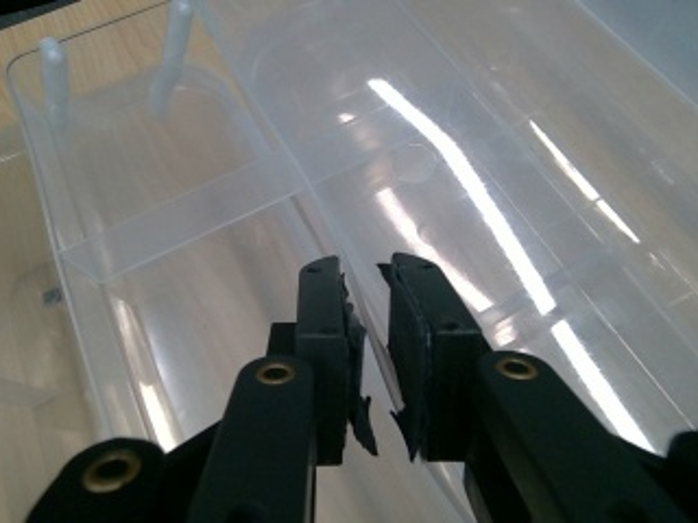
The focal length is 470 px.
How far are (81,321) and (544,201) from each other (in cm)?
31.3

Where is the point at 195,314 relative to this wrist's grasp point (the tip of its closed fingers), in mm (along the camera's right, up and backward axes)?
(-101, -25, -182)

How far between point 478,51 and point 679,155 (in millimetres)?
165

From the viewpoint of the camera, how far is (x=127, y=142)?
13.76 inches

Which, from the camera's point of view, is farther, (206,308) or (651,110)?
(651,110)

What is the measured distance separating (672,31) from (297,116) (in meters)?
0.311

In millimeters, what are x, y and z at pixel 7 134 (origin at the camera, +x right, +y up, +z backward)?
(-267, 100, -355)

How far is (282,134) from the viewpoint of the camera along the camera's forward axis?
35.3 cm

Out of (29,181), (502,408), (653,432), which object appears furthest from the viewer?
(29,181)

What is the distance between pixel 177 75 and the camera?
38.0 centimetres

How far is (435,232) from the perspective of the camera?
31.8 cm

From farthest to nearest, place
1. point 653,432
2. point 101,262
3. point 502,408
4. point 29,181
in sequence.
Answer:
point 29,181, point 101,262, point 653,432, point 502,408

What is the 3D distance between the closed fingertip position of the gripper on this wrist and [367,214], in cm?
21.6

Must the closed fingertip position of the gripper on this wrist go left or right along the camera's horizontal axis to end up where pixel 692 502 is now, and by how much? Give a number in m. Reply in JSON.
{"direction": "right", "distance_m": 0.035}

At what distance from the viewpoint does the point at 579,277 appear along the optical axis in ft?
0.994

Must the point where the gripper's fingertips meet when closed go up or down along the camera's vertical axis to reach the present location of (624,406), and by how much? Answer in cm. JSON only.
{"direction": "down", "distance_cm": 7.3}

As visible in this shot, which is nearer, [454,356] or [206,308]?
[454,356]

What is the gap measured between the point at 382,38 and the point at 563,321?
10.43 inches

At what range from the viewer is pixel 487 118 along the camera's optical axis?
0.357 meters

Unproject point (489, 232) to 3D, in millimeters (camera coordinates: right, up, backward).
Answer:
(92, 19, -316)

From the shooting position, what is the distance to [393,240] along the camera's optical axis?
315 millimetres

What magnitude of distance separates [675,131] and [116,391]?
1.369 ft

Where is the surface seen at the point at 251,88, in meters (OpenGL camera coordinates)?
(-0.077, 0.138, -0.373)

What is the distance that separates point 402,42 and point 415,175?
131 millimetres

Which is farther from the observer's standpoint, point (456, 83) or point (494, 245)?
point (456, 83)

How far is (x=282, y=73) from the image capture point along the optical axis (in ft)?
1.245

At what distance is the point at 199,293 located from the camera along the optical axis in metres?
0.301
